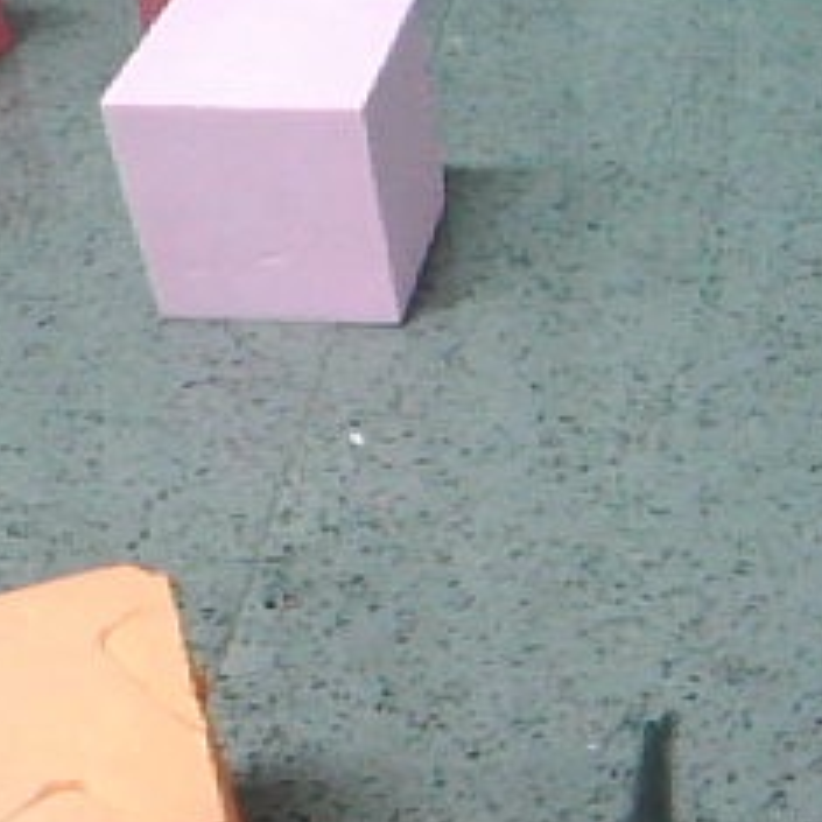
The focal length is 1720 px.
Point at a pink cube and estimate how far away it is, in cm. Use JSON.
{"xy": [274, 127], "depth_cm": 39.5}
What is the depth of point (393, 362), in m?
0.417
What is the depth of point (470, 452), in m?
0.389
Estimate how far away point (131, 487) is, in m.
0.386
